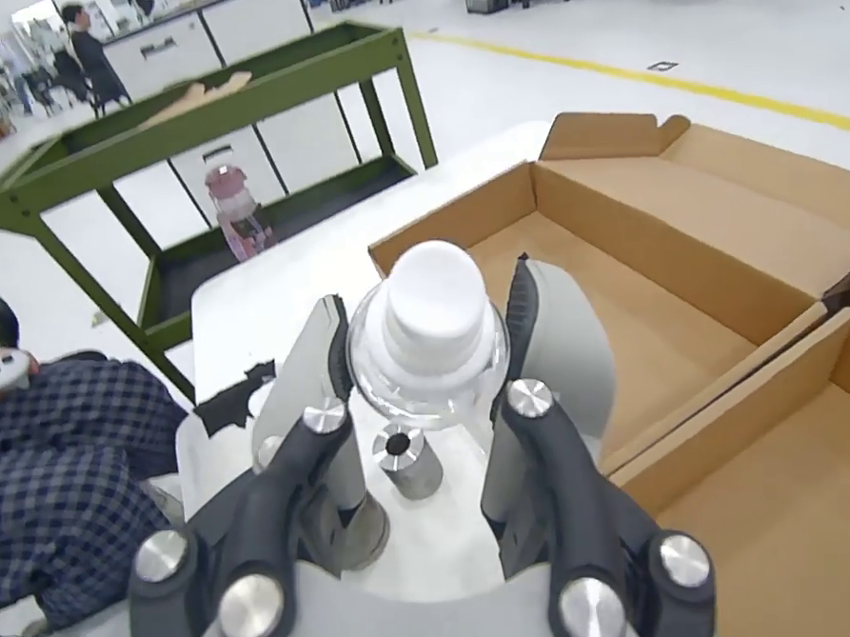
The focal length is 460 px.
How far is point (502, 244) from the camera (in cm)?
51.6
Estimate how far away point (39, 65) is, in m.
4.49
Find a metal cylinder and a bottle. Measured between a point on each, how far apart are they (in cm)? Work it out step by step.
Metal cylinder: at (405, 454), depth ≈ 30.8 cm
Bottle: at (425, 336), depth ≈ 9.0 cm
Difference across the image ≈ 10.3 cm
Depth difference = 30.8 - 9.0 = 21.8 cm
Distance = √(difference across the image² + depth difference²) = √(10.3² + 21.8²) = 24.1 cm
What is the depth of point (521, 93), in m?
2.47
